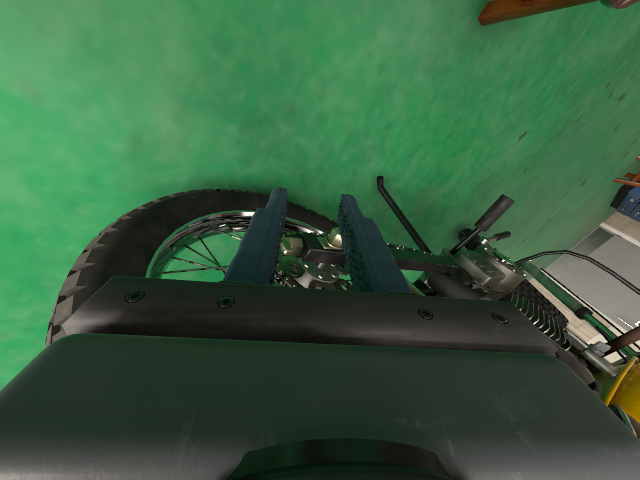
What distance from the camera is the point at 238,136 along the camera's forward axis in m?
0.51

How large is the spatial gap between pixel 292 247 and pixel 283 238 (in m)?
0.02

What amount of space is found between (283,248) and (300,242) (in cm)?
2.7

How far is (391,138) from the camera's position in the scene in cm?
70.5

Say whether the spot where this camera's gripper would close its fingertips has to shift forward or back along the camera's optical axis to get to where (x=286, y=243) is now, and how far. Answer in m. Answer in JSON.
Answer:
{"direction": "forward", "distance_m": 0.121}

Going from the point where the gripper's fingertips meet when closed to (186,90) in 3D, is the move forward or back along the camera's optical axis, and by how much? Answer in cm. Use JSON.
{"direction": "forward", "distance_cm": 21.4}

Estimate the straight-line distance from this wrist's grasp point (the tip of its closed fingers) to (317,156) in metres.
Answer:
0.46

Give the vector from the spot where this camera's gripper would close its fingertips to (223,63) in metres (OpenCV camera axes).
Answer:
(-0.154, -0.264, 0.214)

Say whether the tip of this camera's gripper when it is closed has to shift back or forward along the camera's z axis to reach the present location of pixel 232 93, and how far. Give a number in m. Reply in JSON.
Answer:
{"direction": "forward", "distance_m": 0.248}

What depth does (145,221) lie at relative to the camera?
0.35 meters

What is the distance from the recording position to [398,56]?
557mm

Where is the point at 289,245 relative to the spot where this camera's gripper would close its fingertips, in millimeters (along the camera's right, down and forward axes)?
(-34, 36, 120)

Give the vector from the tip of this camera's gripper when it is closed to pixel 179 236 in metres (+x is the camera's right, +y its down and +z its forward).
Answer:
(-0.212, 0.023, 0.187)

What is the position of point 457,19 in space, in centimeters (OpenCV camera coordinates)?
(30.7, -49.2, 56.5)

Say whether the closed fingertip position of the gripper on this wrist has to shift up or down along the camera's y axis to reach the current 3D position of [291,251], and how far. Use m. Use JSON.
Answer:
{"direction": "down", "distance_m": 0.043}

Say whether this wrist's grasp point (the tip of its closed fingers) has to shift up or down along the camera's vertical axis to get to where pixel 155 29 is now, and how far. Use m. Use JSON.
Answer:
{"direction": "up", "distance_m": 0.269}

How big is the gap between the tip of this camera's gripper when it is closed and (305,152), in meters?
0.44

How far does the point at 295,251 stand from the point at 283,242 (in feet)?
0.07

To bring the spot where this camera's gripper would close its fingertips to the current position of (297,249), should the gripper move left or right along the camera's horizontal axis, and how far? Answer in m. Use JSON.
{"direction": "left", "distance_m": 0.024}

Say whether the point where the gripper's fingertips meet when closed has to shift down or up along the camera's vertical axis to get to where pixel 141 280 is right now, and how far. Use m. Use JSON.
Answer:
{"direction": "down", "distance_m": 0.041}
